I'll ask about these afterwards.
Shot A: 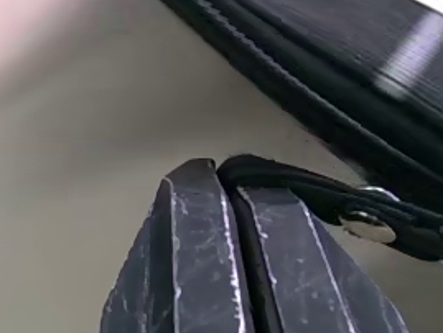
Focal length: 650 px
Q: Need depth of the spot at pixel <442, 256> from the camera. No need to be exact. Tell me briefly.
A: The depth is 86 millimetres.
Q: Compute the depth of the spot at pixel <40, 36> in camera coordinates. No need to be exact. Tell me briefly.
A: 181 millimetres.
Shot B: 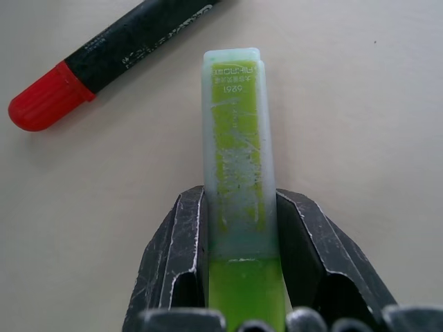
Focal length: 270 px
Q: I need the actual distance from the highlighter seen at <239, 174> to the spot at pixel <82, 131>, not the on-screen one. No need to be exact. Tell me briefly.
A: Somewhere around 76 millimetres.
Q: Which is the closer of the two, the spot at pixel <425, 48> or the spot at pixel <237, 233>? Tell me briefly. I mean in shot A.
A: the spot at pixel <237, 233>
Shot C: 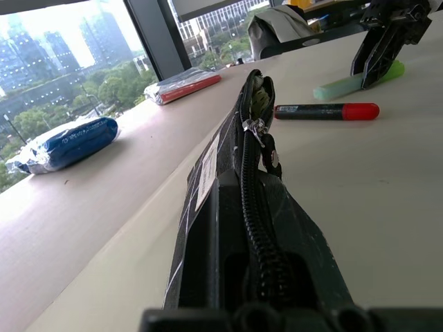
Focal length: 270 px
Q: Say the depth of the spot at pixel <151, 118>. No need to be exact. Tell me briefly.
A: About 575 millimetres.
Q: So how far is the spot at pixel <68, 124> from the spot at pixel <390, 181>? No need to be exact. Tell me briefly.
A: Just about 514 millimetres.
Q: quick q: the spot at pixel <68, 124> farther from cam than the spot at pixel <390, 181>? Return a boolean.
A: True
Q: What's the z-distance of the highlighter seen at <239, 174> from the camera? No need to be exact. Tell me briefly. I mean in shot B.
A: Roughly 86 millimetres.
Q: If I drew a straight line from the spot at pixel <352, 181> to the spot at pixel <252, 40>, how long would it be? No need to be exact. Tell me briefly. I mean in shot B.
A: I get 74 millimetres.
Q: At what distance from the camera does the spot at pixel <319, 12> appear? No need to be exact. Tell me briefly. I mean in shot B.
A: Roughly 124 millimetres from the viewpoint.
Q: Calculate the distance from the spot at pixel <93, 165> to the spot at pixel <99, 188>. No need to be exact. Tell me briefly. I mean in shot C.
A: Roughly 105 millimetres in a straight line.
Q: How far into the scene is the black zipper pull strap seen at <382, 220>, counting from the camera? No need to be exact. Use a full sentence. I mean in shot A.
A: The black zipper pull strap seen at <382, 220> sits about 85 millimetres away.
